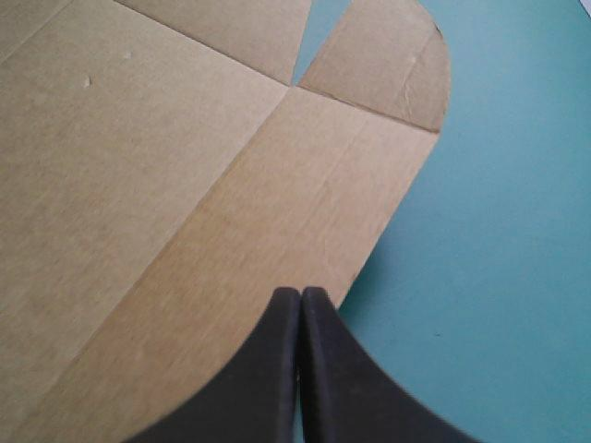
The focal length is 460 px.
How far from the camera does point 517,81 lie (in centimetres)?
42.9

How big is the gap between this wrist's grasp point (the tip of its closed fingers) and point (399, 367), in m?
0.150

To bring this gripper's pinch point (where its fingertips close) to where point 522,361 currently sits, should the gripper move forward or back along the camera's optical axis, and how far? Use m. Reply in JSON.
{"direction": "forward", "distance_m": 0.134}

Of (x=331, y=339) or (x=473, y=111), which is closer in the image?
(x=331, y=339)

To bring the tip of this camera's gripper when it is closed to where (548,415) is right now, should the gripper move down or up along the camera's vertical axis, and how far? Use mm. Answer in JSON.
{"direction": "down", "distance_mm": 80}

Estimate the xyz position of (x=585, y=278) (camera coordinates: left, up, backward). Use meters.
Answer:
(-0.186, -0.050, -0.294)

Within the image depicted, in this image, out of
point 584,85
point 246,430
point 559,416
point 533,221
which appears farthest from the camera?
point 584,85

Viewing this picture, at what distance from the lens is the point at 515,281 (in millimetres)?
290

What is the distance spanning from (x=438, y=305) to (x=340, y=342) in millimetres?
204

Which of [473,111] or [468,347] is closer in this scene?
[468,347]

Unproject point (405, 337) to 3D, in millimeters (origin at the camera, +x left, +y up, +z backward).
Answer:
(-63, -78, -260)

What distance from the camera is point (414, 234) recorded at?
0.307 meters

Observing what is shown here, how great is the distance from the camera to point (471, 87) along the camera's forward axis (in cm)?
41.9

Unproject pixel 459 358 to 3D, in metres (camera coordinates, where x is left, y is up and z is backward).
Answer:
(-0.091, -0.088, -0.255)

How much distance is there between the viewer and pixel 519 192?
339mm

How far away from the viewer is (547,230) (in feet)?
1.043

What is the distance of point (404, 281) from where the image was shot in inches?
11.16

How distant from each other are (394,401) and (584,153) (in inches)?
14.83

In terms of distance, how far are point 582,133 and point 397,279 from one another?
0.757ft

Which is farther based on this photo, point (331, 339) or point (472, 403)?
point (472, 403)

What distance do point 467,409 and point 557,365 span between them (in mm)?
62

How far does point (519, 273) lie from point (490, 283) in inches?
0.88

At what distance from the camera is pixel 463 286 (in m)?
0.284

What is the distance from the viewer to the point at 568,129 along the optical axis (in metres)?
0.388

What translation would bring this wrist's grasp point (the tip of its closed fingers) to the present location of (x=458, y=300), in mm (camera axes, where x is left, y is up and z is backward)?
(-98, -29, -155)

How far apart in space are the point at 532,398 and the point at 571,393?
0.074 ft

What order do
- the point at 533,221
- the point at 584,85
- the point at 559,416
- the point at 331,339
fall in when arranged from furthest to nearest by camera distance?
1. the point at 584,85
2. the point at 533,221
3. the point at 559,416
4. the point at 331,339
